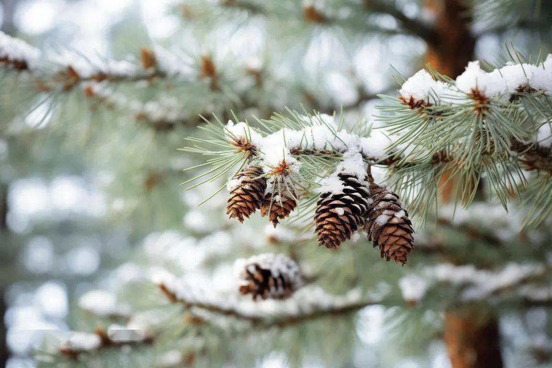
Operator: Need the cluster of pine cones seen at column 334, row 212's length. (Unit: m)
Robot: 0.145 m.
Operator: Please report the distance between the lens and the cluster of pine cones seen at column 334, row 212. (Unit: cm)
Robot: 38.4 cm.
